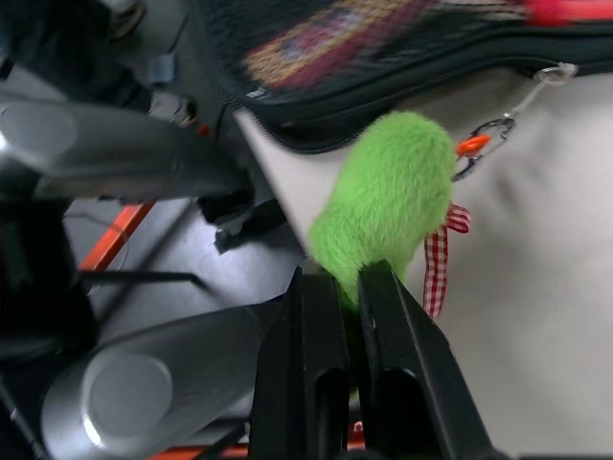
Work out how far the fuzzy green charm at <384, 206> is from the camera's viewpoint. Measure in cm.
8.6 centimetres

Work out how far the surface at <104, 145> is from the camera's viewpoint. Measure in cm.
34.8 centimetres

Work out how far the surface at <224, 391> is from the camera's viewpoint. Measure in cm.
31.5 centimetres

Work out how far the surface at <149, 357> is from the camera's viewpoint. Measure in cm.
27.5 centimetres

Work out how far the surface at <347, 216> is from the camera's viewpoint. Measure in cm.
8.8 centimetres

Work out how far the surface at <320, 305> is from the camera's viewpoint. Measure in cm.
7.3 centimetres

